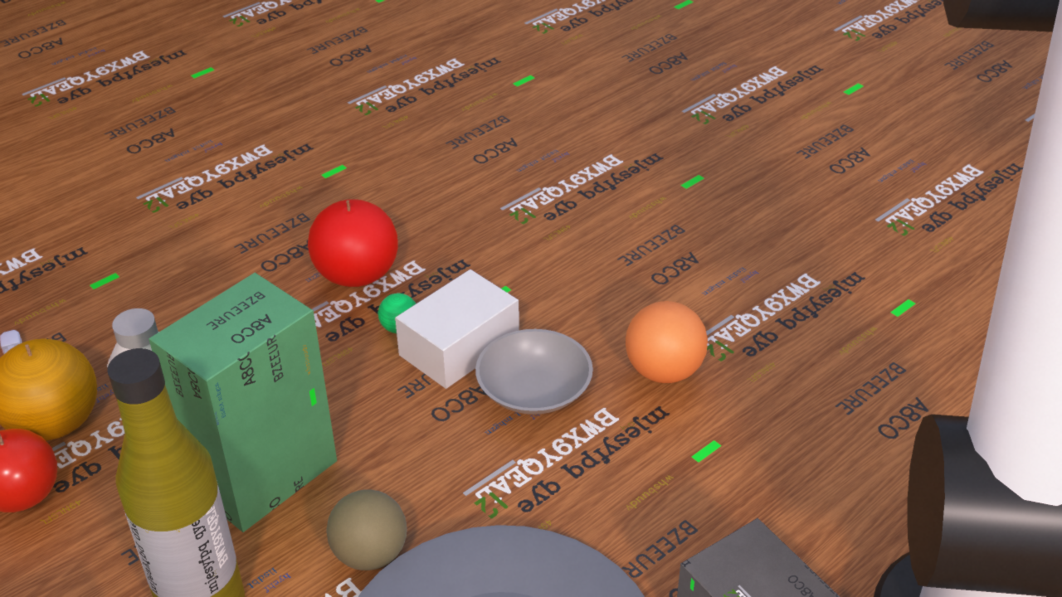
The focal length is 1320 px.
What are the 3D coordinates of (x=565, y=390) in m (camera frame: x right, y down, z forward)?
(0.028, 0.075, 1.074)

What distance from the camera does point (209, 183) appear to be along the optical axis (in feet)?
4.27

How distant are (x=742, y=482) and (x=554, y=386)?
17.3 cm

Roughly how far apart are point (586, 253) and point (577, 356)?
15.9cm

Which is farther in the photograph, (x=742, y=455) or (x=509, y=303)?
(x=509, y=303)

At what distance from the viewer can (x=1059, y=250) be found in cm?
67.1

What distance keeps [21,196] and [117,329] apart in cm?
41.0

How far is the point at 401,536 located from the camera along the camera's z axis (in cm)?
92.5

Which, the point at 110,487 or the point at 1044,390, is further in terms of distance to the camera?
the point at 110,487

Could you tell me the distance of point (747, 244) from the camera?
1.22 m

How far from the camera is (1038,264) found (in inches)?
26.89

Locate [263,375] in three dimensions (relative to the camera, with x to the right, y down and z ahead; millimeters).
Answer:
(-185, 53, 910)

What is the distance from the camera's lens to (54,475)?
982 millimetres

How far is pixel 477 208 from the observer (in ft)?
4.15

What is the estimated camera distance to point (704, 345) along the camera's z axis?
1.06 m

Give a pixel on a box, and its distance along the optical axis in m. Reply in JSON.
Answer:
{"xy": [455, 327], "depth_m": 1.074}

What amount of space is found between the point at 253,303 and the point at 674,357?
13.09 inches

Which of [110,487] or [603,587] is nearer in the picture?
[603,587]
